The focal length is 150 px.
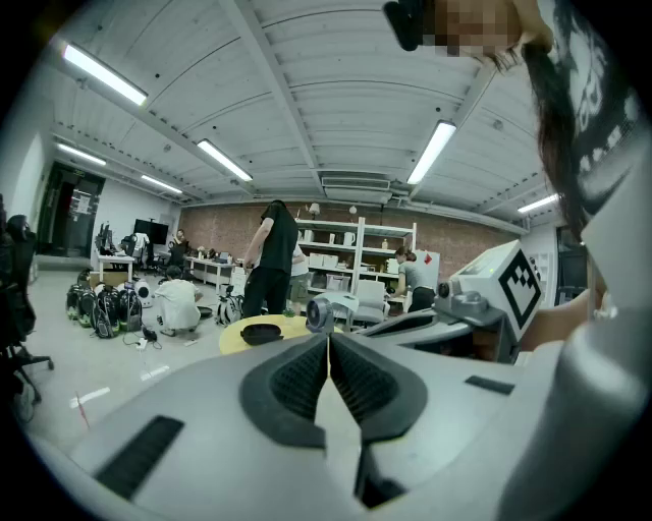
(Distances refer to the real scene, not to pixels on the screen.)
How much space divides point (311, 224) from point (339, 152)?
1.386 m

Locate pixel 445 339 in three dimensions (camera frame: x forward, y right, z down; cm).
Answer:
(9.8, 9.8, 6.7)

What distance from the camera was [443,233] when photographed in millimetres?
2924

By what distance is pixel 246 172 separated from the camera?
230.8cm

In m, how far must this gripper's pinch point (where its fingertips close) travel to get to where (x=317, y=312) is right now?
0.642

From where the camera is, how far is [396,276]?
2486 millimetres

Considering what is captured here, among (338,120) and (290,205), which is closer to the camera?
(338,120)

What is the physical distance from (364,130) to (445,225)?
8.934 feet

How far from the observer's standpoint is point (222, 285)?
10.311 ft

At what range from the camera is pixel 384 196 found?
2.706 meters

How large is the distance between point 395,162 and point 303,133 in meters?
1.521

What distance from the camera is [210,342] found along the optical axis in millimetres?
1381

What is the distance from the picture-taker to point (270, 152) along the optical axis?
2267mm

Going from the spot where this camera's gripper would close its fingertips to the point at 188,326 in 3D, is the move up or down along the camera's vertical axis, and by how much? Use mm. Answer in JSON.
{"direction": "down", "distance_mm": 738}

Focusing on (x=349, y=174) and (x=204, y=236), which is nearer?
(x=349, y=174)

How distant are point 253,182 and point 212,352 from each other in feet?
11.967

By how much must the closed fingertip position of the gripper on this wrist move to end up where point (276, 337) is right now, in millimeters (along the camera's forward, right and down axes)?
(461, -211, 272)

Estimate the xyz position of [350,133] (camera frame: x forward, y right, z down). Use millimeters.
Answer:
(1737, 335, -1696)

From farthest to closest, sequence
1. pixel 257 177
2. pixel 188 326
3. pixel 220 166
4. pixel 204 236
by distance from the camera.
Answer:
pixel 204 236
pixel 257 177
pixel 220 166
pixel 188 326

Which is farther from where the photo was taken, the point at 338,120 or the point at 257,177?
the point at 257,177

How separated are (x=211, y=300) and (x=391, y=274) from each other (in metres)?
3.517

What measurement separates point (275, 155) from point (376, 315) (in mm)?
3148

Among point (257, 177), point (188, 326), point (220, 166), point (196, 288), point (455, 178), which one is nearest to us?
point (188, 326)

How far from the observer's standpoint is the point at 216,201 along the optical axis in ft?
12.570

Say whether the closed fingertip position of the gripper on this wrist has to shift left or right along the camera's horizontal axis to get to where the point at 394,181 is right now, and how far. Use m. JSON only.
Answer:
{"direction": "right", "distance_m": 1.073}

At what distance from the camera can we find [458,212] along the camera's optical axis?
8.389 ft

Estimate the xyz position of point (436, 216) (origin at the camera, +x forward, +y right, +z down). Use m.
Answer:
(2.988, 2.503, -0.955)
